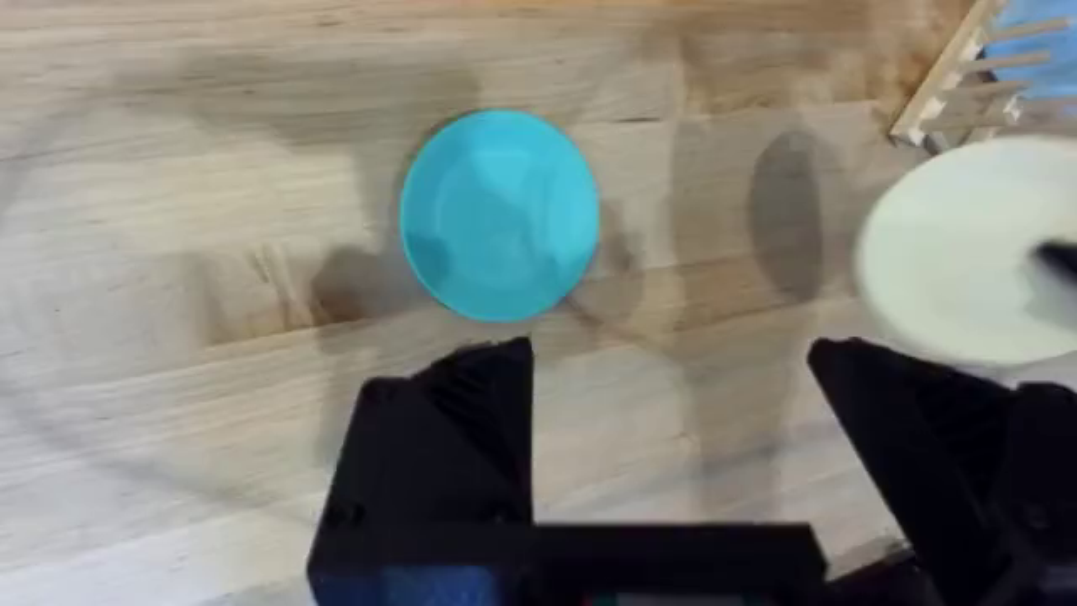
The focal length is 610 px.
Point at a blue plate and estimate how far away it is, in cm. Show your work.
Position in the image: (498, 196)
Edge pixels: (499, 110), (499, 320)
Size in pixels = 320 - 110 = 210 px
Actual size ≈ 11.4 cm
Distance from the camera = focal length · actual size / size in pixels = 610 · 11.4 / 210 = 33.1 cm
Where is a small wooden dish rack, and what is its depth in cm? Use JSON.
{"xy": [966, 106], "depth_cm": 45.7}
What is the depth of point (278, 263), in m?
0.307
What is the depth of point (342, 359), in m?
0.328
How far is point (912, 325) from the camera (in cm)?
30.1
